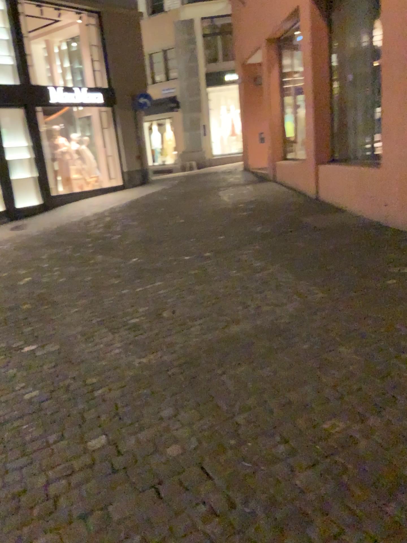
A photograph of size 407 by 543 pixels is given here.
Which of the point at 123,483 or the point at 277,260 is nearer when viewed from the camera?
the point at 123,483

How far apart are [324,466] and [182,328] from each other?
70.5 inches

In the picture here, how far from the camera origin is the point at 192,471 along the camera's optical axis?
195 cm

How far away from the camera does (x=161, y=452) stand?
6.92ft

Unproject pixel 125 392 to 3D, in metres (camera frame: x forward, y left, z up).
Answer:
(2.70, 0.46, -0.76)

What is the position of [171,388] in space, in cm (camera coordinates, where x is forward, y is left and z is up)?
(265, 18, -72)

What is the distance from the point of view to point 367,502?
163cm

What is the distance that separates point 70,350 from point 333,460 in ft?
7.41

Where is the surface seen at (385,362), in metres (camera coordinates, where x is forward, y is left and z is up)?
(2.51, -1.02, -0.54)

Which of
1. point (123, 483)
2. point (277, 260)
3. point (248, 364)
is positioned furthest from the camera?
point (277, 260)

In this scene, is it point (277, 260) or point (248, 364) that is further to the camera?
point (277, 260)

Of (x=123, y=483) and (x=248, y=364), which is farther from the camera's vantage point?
(x=248, y=364)

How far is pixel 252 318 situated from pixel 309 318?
43 cm

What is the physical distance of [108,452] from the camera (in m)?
2.18

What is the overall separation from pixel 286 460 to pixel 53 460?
112cm

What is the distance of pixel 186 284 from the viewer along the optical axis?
4.50 meters

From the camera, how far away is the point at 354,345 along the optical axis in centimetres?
276

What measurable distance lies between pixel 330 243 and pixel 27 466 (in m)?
3.80

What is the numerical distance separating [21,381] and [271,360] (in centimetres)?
171

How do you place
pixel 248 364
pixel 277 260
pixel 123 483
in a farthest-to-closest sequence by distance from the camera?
pixel 277 260, pixel 248 364, pixel 123 483

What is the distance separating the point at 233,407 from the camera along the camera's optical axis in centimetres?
236

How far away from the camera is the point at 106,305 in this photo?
435cm

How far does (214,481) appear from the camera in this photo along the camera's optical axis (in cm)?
187
